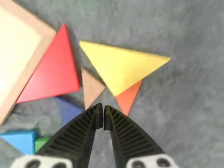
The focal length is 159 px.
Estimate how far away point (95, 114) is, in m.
0.114
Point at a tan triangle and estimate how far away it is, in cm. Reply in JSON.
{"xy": [91, 88], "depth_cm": 17.6}
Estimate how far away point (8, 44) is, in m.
0.165
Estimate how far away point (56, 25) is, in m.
0.168
